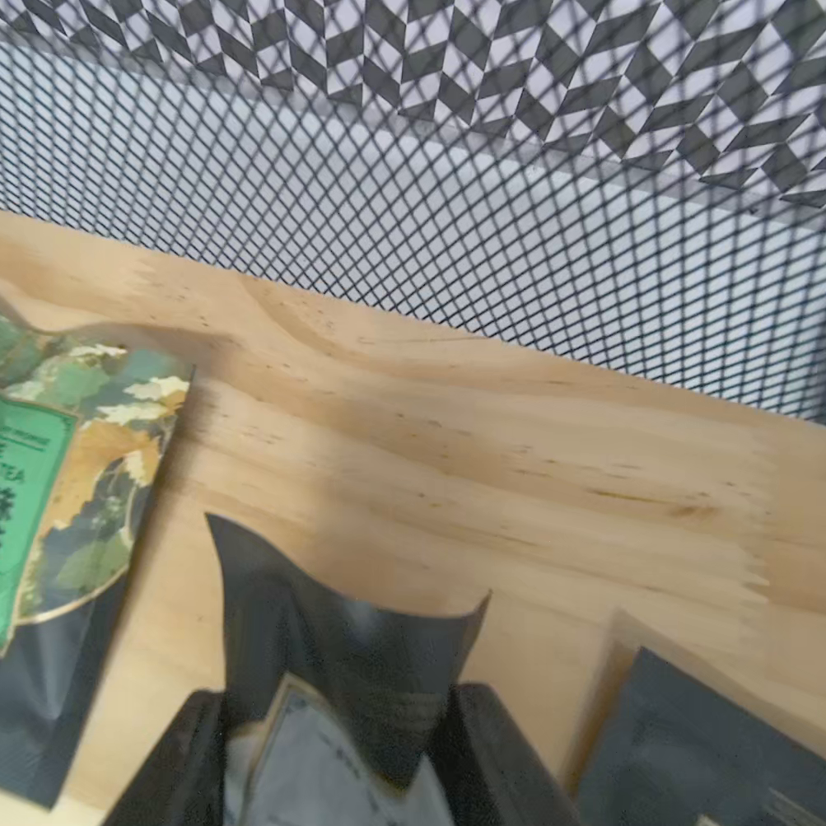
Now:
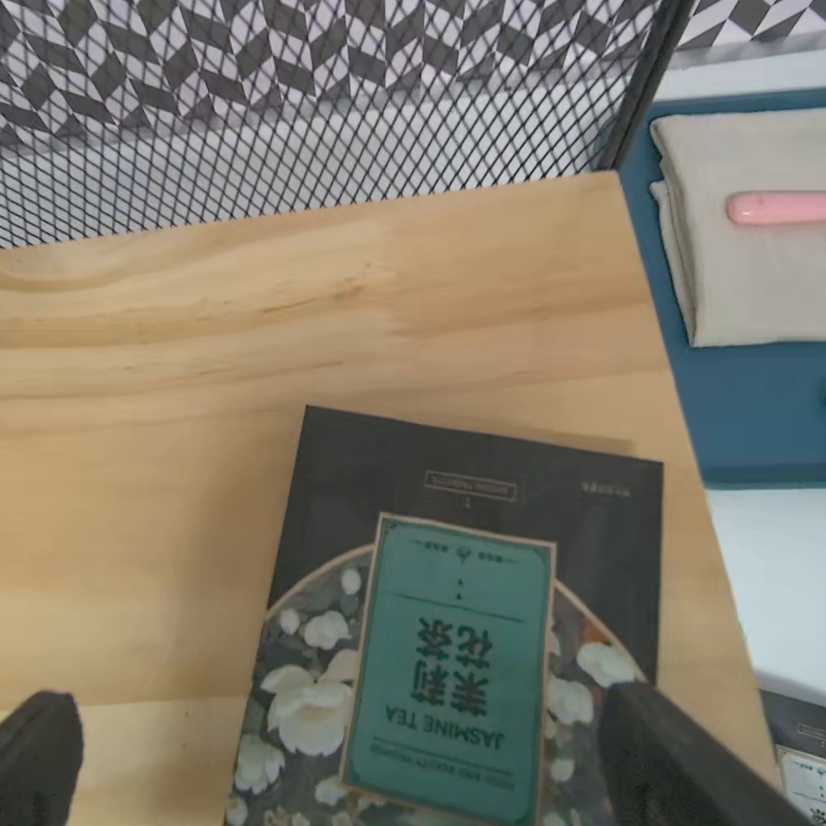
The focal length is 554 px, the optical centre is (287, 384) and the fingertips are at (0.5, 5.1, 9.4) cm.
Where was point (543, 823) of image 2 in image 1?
out of view
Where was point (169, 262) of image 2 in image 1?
[489, 382]
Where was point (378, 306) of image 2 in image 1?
[731, 542]
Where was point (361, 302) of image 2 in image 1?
[711, 529]
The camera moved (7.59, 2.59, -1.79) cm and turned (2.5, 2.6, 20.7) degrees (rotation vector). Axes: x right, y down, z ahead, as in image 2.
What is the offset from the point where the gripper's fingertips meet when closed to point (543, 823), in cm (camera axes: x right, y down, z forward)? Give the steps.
Same point in image 1: out of view, so can't triangulate
Depth ~ 10.0 cm
Right of the camera ~ 4.6 cm
Down from the camera ~ 7.4 cm
Offset = (right, down, depth) - fingertips = (4.6, 7.4, 10.0) - (0.5, 5.1, 9.4) = (4.1, 2.3, 0.6) cm
Would closing now pinch that exact spot? no
